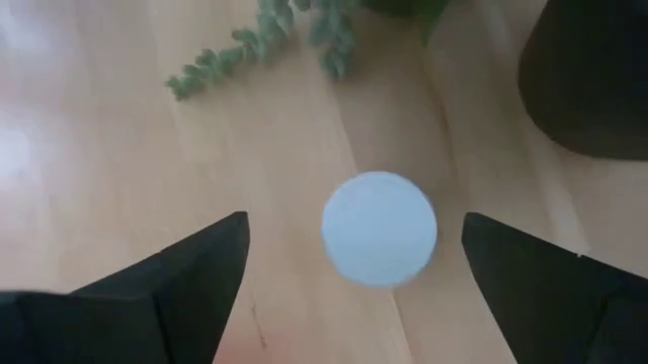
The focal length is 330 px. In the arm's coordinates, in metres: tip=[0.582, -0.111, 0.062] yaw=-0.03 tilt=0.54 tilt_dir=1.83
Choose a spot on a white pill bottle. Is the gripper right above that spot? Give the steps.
White pill bottle: at (380, 228)
Where the gripper would land: (355, 237)
Gap right in the picture ≈ 0.008 m
Gap up in the picture ≈ 0.002 m
Picture right, in the arm's axes = (cos(yaw), sin(yaw)) = (cos(-0.03), sin(-0.03)) = (1.000, -0.030)
Picture up, in the arm's axes = (-sin(yaw), cos(yaw)) = (0.030, 1.000)
Move = gap right * picture right + gap up * picture up = 0.008 * (1.000, -0.030) + 0.002 * (0.030, 1.000) = (0.008, 0.002) m
Goal = tip + move = (0.582, -0.111) + (0.008, 0.002) = (0.590, -0.109) m
Distance to move = sqrt(0.008^2 + 0.002^2) = 0.008 m
Lined up (within 0.02 m)? 0.008 < 0.02, so yes
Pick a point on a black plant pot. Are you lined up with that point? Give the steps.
Black plant pot: at (593, 70)
Where the gripper would land: (355, 237)
Gap right in the picture ≈ 0.077 m
Gap up in the picture ≈ 0.053 m
Picture right, in the arm's axes = (cos(yaw), sin(yaw)) = (cos(-0.03), sin(-0.03)) = (1.000, -0.030)
Picture up, in the arm's axes = (-sin(yaw), cos(yaw)) = (0.030, 1.000)
Move = gap right * picture right + gap up * picture up = 0.077 * (1.000, -0.030) + 0.053 * (0.030, 1.000) = (0.079, 0.051) m
Goal = tip + move = (0.582, -0.111) + (0.079, 0.051) = (0.661, -0.060) m
Distance to move = sqrt(0.079^2 + 0.051^2) = 0.094 m
Lined up (within 0.02 m)? 0.094 >= 0.02, so no
